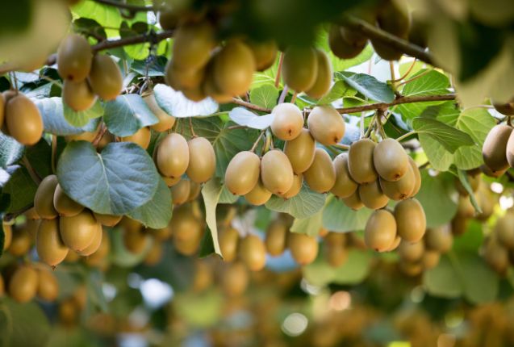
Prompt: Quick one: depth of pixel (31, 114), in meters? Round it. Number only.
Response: 1.22

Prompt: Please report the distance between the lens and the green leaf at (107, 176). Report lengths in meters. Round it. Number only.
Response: 1.35

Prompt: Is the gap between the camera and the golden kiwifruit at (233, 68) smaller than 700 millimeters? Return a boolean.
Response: false

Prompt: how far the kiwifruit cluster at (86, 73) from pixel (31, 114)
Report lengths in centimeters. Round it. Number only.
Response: 11

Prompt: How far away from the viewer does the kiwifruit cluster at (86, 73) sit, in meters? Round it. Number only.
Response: 1.16

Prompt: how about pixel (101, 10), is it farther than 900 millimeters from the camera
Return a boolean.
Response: true

